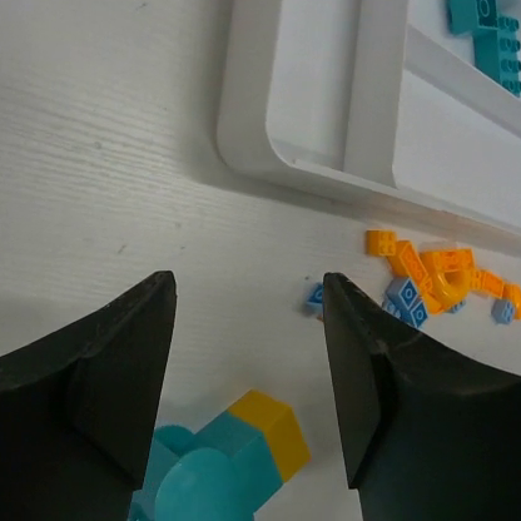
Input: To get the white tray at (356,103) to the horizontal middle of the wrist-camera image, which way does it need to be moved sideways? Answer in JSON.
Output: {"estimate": "left"}
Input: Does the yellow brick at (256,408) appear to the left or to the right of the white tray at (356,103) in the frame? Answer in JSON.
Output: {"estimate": "left"}
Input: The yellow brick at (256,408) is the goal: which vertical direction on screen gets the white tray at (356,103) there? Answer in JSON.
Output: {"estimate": "down"}
